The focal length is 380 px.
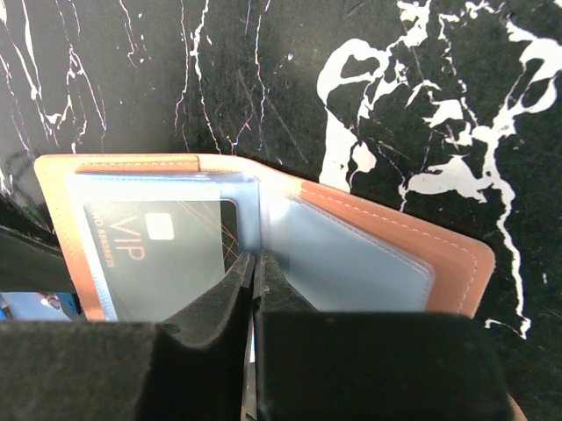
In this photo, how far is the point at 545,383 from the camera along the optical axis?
0.338 feet

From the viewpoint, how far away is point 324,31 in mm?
100

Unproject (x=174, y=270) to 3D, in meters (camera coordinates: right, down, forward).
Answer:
(-0.041, 0.023, 0.144)

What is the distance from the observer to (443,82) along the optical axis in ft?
0.290

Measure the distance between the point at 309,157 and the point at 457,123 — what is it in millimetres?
45

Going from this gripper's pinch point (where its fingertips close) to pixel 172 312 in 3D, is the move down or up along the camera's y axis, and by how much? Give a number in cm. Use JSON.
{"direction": "down", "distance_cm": 2.3}

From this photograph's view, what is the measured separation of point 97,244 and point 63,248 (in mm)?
19

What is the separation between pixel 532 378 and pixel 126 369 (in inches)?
4.53

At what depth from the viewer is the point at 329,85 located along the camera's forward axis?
10.6cm

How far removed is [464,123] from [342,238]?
4.7cm

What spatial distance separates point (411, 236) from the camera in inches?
4.16

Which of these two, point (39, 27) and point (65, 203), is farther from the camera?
point (39, 27)

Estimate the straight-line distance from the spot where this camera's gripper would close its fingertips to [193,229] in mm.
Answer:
28

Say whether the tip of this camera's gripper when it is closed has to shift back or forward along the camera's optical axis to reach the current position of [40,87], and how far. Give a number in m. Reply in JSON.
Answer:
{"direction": "forward", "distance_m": 0.069}

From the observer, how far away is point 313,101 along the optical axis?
0.111 m

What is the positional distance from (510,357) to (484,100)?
0.235ft

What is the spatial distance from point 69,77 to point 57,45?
16 mm

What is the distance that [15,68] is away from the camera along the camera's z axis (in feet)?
0.756

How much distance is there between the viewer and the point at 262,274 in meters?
0.116

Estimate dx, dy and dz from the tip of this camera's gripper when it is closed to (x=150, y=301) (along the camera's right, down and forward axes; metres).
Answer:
(-0.042, 0.017, 0.003)

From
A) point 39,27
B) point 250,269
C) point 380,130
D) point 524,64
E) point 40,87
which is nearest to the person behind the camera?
point 524,64

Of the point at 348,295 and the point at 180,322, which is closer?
the point at 180,322

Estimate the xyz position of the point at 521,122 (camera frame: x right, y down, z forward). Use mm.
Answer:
(52, -19, 82)

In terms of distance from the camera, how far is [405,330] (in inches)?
1.30

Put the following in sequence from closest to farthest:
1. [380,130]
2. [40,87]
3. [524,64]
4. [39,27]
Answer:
[524,64] < [380,130] < [39,27] < [40,87]

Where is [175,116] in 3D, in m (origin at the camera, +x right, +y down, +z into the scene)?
(-0.043, -0.038, 0.153)

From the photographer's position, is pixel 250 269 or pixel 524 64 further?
pixel 250 269
